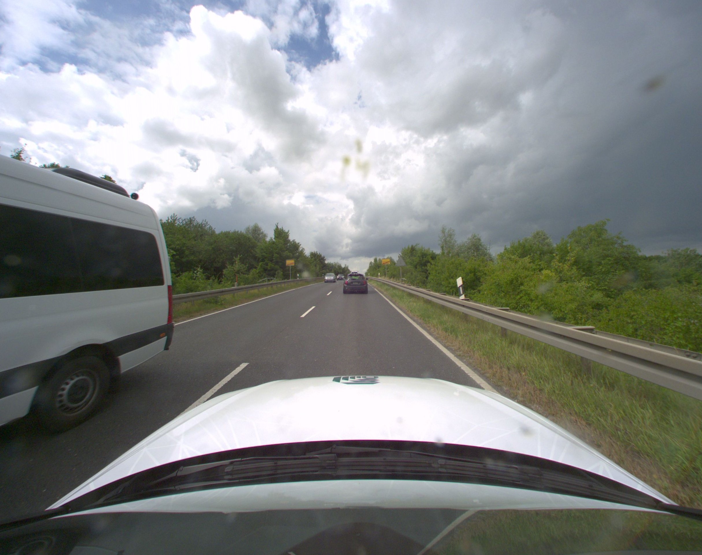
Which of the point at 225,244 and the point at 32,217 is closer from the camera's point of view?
the point at 32,217

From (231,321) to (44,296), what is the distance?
21.6 ft

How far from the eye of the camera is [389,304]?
12.8 metres

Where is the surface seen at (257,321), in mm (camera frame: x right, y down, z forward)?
(-2972, 1372, 8905)

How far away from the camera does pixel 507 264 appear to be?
30.7 ft

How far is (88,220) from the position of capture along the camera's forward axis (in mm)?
3040

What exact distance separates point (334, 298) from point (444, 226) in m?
24.0

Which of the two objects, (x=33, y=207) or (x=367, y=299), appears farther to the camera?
(x=367, y=299)

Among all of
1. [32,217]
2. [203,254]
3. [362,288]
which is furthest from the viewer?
[362,288]

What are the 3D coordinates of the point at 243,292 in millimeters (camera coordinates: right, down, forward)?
(-6747, 886, 17554)

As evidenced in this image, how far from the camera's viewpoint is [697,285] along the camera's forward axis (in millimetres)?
4303

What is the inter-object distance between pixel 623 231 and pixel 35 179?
33234 mm

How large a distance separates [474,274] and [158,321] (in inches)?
496

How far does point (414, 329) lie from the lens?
7.29m

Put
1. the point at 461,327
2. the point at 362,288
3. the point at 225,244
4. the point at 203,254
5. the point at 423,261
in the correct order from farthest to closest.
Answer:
the point at 225,244 → the point at 423,261 → the point at 362,288 → the point at 461,327 → the point at 203,254

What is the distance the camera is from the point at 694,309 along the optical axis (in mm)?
4482

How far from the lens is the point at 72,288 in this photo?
276cm

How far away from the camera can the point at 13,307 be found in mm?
2324

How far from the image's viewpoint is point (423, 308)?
9.74 metres

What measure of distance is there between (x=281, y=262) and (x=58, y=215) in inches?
1462

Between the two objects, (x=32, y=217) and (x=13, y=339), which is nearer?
(x=13, y=339)

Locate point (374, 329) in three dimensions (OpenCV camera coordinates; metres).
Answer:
(0.62, 1.35, 7.46)

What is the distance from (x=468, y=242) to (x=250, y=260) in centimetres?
2788
